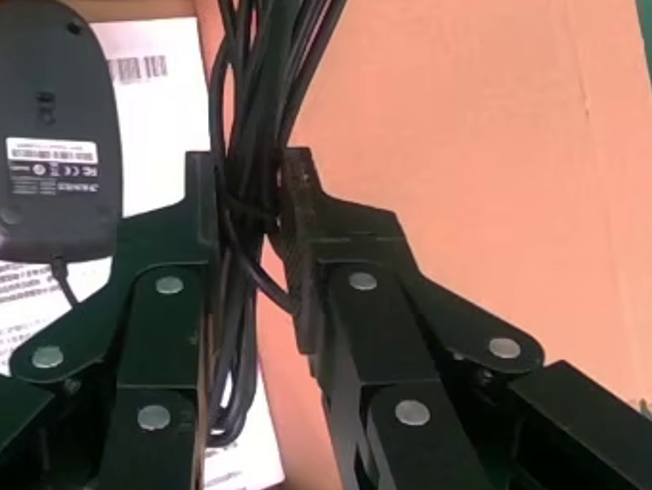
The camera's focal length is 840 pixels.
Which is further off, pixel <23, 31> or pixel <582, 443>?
pixel <23, 31>
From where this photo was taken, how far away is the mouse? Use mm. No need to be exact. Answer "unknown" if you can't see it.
267
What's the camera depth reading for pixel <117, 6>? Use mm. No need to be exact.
329
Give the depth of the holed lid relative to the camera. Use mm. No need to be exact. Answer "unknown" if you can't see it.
unknown
